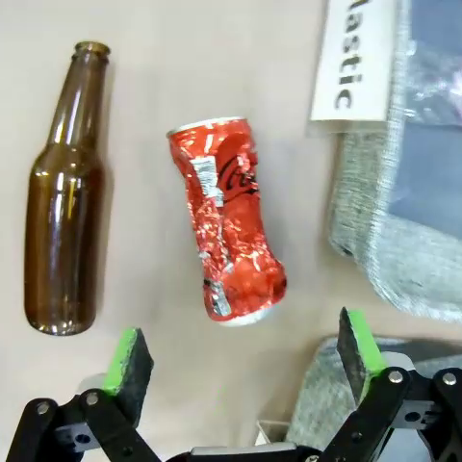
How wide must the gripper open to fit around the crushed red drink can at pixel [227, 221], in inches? 1.7 inches.
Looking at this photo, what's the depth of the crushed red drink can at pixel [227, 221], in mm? 205 millimetres.
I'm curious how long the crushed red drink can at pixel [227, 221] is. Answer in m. 0.121 metres.
